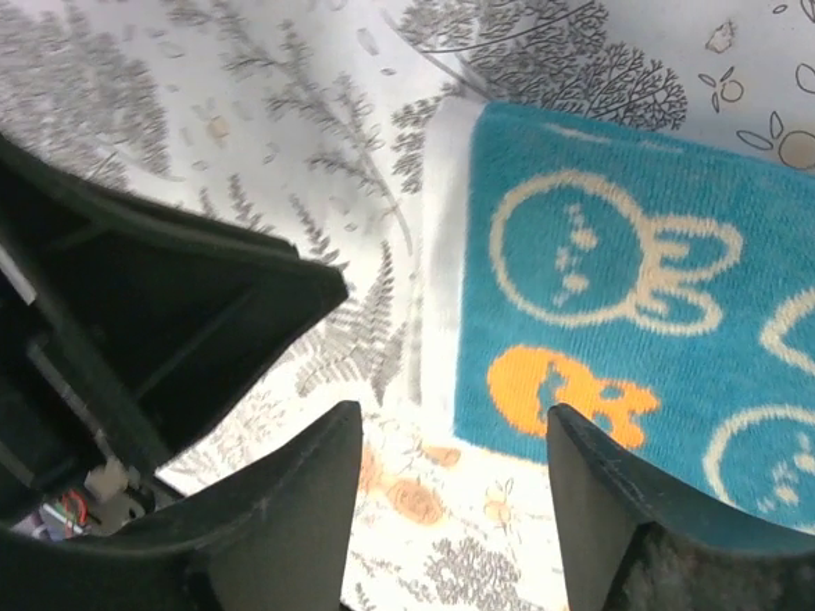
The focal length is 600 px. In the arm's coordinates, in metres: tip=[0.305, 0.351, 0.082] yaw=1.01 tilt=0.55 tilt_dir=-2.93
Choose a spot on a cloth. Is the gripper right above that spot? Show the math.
Cloth: pixel (780, 322)
Going straight down, the gripper lands at: (525, 316)
Error right in the image: about 0.073 m
Error up in the image: about 0.012 m
Image right, in the arm's axes = (cos(yaw), sin(yaw)) = (cos(1.01), sin(1.01)) = (0.532, 0.847)
Image up, in the arm's axes = (-sin(yaw), cos(yaw)) = (-0.847, 0.532)
Move = error right * image right + error up * image up = 0.073 * (0.532, 0.847) + 0.012 * (-0.847, 0.532) = (0.029, 0.068) m
Goal = tip + move = (0.305, 0.351) + (0.029, 0.068) = (0.334, 0.419) m
Length of the move = sqrt(0.029^2 + 0.068^2) = 0.074 m
Lined up (within 0.02 m)? 0.074 >= 0.02, so no
